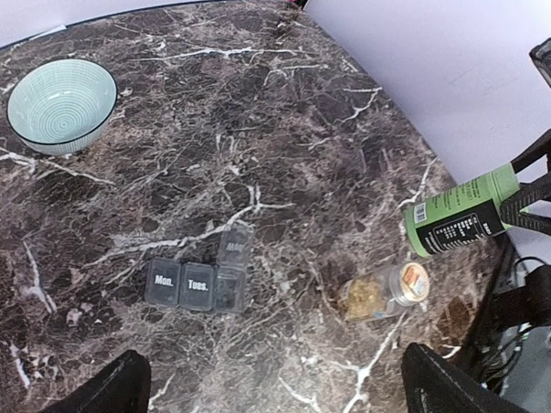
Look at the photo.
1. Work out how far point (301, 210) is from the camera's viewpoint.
About 35.7cm.
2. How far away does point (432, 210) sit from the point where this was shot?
Approximately 24.5cm.
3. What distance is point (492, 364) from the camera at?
About 37.9cm from the camera.
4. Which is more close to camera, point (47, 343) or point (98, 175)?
That's point (47, 343).
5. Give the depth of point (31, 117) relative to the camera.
23.2cm.
